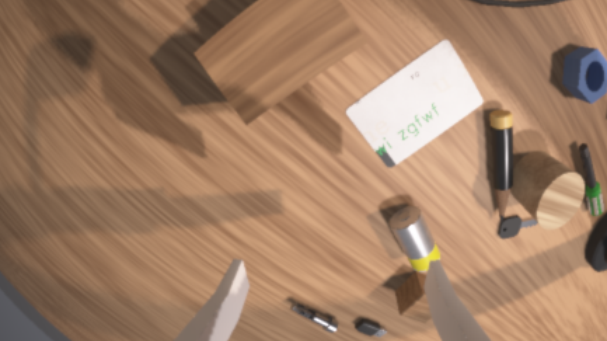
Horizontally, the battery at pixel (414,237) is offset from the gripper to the right.
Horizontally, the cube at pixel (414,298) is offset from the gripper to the right.
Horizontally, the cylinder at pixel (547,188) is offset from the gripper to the right.
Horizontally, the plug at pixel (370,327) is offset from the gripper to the right.
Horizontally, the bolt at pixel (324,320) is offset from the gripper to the left.
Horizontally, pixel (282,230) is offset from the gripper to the left.
